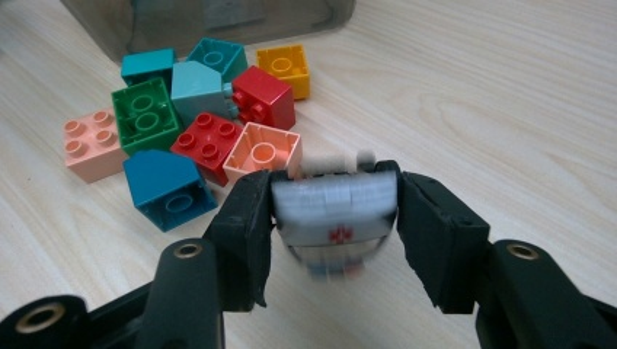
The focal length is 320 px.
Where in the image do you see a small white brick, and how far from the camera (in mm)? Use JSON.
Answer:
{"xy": [335, 208], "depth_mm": 90}

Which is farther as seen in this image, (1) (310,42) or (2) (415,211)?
(1) (310,42)

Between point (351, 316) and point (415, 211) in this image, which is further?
point (351, 316)

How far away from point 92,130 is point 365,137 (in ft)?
0.537

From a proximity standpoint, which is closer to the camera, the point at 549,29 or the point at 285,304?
the point at 285,304

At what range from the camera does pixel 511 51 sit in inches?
9.33

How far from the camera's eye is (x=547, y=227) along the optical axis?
0.164 metres

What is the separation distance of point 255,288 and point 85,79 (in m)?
0.245

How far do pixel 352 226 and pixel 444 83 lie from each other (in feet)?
0.567

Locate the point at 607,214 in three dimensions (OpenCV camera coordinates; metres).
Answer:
(0.159, 0.021, 0.167)

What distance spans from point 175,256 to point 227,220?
0.013 meters

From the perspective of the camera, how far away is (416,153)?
19.1 cm

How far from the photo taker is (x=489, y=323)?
6.6 cm

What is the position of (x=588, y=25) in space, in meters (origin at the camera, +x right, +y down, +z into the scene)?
(0.224, -0.119, 0.251)

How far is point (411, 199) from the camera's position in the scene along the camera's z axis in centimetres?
9.0

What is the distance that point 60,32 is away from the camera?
27.1 centimetres

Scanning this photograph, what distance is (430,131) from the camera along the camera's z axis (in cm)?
19.9

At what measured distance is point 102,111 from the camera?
186mm
